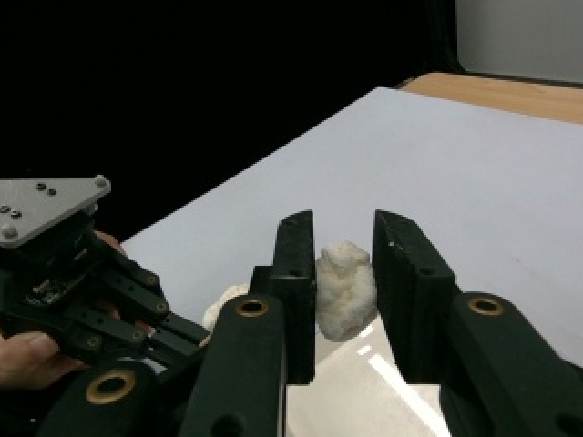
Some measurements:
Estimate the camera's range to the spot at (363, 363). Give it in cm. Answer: 25.8 centimeters
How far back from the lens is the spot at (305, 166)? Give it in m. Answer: 0.506 meters
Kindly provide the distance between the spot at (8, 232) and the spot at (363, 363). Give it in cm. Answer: 20.9 centimeters
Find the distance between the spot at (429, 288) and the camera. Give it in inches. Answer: 2.8 inches
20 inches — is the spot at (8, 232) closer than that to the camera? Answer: Yep
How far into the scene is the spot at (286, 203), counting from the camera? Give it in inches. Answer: 17.9 inches
